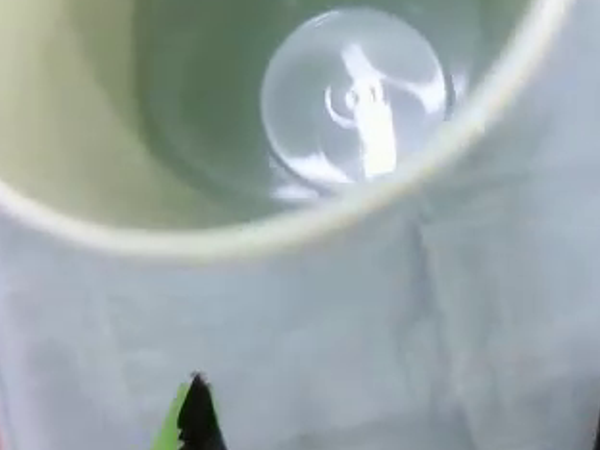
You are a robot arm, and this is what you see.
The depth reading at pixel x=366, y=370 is 222 millimeters.
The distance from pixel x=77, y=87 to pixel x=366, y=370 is 137 millimeters.
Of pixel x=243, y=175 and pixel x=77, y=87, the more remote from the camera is pixel x=243, y=175.
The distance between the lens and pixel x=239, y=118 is 221 millimeters.
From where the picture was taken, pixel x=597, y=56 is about 208 millimeters away.
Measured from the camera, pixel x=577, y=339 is 210 millimeters away.
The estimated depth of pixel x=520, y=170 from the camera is 214 millimeters.
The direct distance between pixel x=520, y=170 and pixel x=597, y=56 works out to 46 millimeters.
